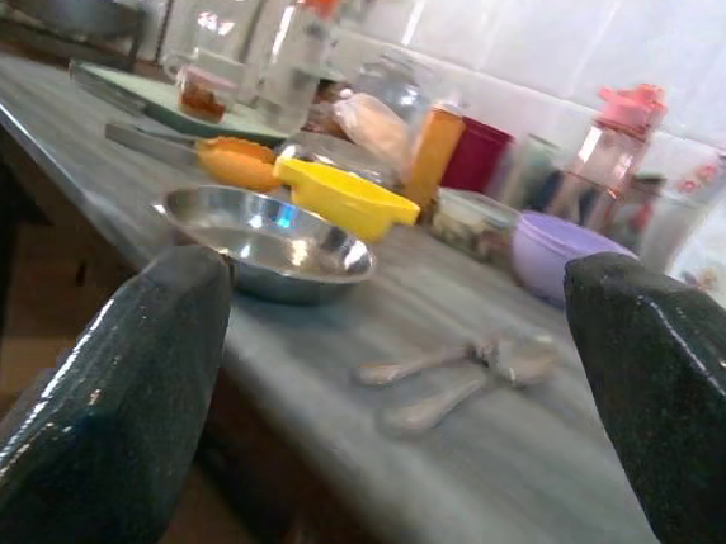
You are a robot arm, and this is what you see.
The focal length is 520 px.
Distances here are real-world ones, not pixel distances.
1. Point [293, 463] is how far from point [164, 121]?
59.4 centimeters.
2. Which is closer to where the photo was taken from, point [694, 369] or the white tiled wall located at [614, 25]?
Point [694, 369].
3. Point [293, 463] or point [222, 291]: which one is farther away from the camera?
Point [293, 463].
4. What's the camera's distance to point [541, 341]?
37.5 centimeters.
